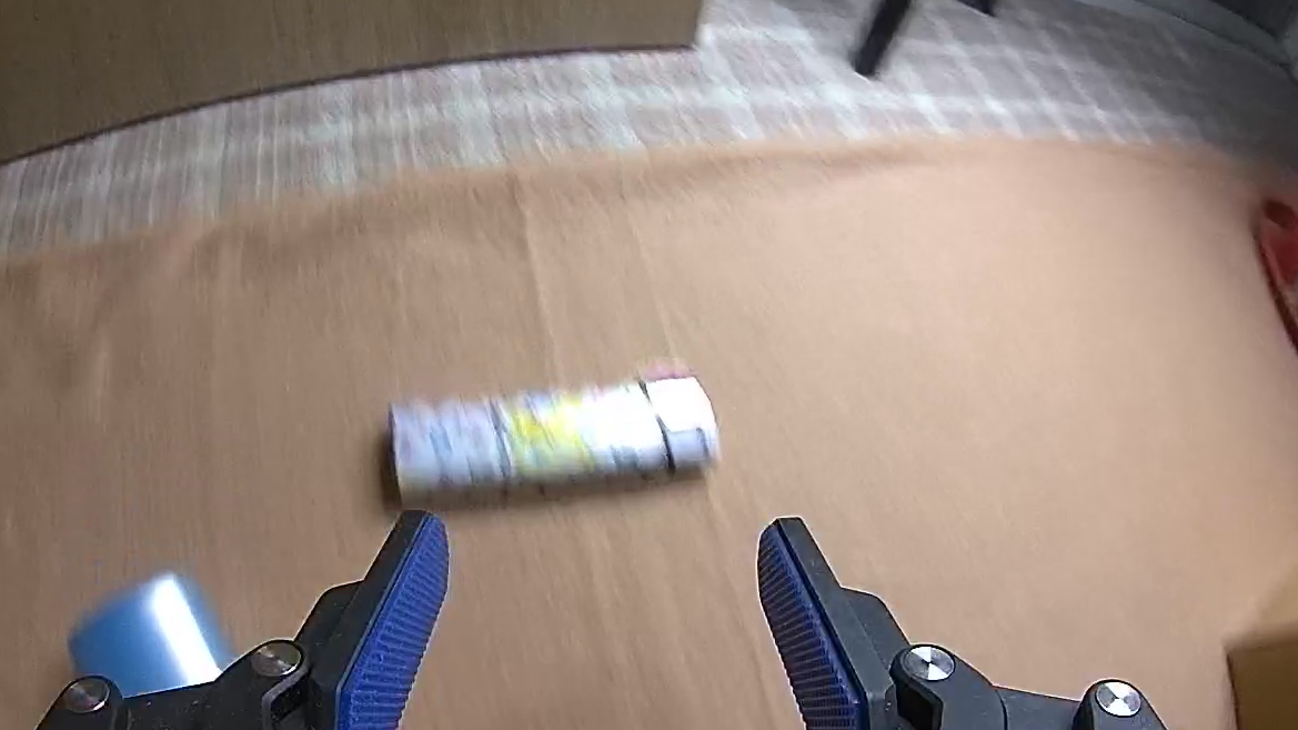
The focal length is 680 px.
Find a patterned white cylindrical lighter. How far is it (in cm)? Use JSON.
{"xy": [551, 447], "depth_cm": 17.0}
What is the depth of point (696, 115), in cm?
24.2
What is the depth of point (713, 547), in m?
0.173
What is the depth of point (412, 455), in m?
0.164
